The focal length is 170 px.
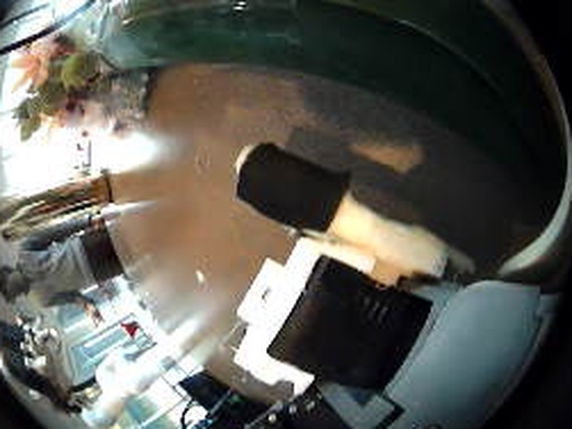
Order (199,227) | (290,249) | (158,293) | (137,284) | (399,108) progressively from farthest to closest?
1. (137,284)
2. (158,293)
3. (199,227)
4. (290,249)
5. (399,108)

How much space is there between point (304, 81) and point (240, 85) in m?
0.034

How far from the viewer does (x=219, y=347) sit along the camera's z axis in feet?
0.642

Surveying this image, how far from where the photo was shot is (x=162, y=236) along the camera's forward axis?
0.158m

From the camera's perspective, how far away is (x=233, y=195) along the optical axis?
9.5cm

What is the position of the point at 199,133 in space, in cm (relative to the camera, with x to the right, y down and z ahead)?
(-5.4, -5.1, 9.2)

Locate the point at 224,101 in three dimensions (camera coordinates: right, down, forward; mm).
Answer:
(-32, -61, 78)

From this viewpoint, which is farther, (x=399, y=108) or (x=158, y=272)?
(x=158, y=272)

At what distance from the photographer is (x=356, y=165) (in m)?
0.064

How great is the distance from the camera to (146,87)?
0.102 m

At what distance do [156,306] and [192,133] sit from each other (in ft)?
1.406

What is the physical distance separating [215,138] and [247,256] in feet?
0.247

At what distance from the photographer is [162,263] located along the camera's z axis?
0.601 ft

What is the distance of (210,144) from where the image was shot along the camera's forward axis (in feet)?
0.299

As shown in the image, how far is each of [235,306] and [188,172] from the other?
0.115 metres

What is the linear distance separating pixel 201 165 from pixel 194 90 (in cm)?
5.1

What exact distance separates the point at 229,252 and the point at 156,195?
0.335 ft

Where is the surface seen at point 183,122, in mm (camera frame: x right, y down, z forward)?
(-70, -63, 95)

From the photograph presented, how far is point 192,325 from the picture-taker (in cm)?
21.3

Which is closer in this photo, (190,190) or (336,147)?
(336,147)

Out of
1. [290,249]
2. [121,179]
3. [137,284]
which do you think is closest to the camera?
[290,249]

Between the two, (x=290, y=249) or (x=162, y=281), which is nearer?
(x=290, y=249)

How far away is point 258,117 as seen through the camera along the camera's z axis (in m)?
0.074
